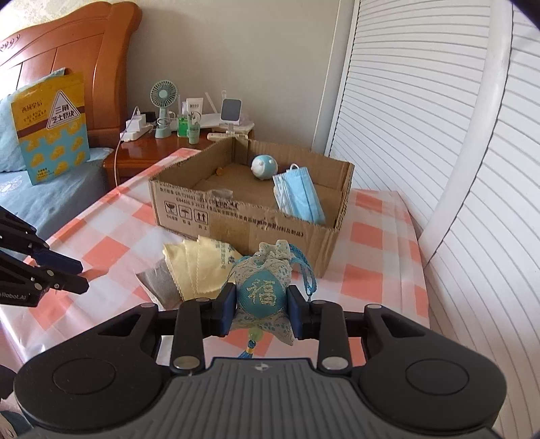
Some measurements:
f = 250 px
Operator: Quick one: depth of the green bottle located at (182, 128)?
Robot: ~784 millimeters
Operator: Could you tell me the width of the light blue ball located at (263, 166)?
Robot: ~49 millimeters
